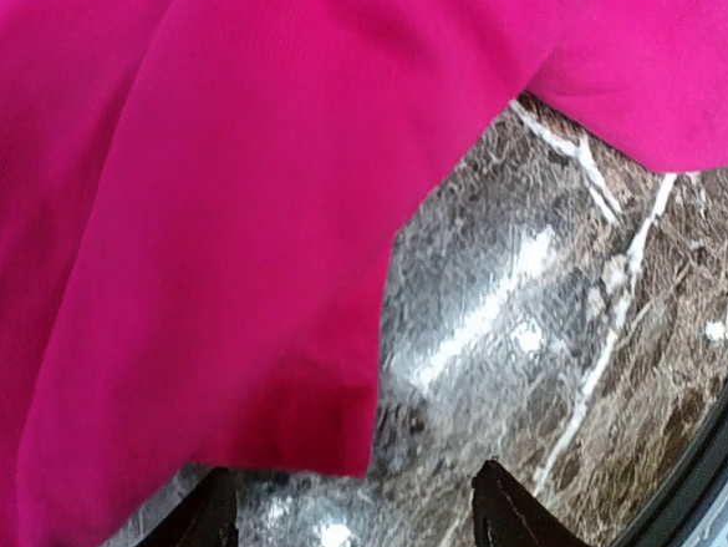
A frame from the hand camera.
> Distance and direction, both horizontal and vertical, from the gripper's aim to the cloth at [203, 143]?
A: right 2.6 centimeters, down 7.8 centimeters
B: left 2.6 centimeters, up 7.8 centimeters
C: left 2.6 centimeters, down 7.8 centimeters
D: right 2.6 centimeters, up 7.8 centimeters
B
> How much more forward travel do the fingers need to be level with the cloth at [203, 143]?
0.6 centimeters
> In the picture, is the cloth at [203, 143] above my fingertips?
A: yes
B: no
A
